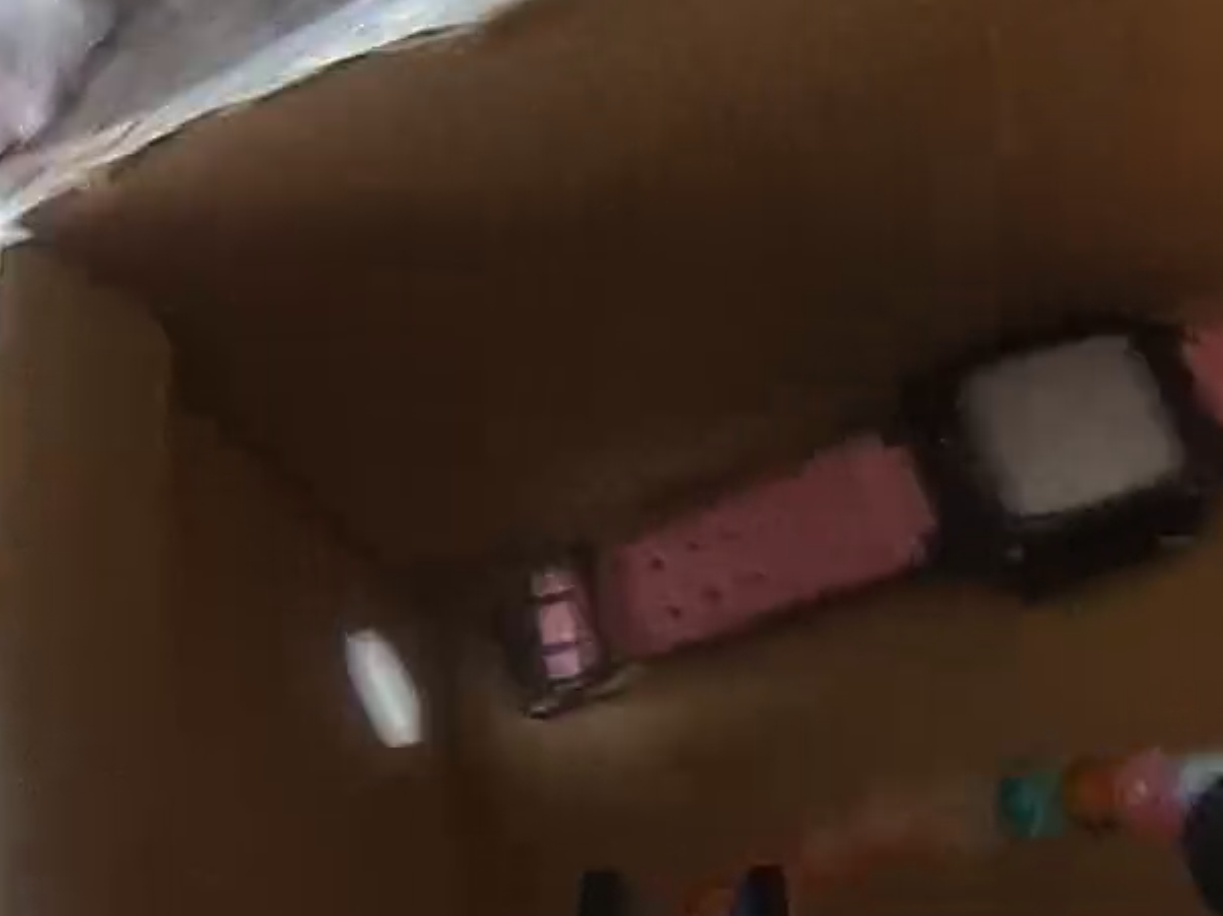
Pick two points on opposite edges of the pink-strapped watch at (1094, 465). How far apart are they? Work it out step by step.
Physical span: about 4.2 cm
Opposite edges: (1048, 339), (1131, 562)
Apparent span = sqrt((1131 - 1048)^2 + (562 - 339)^2) = 238 px
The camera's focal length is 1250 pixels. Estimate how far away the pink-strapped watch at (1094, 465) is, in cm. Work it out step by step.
Distance from the camera = focal length * physical span / apparent span = 1250 * 4.2 / 238 = 22.1 cm
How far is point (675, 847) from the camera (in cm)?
22.0
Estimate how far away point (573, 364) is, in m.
0.200
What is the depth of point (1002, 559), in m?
0.208
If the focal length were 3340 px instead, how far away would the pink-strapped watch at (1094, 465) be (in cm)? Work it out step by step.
Distance from the camera = focal length * physical span / apparent span = 3340 * 4.2 / 238 = 58.9 cm
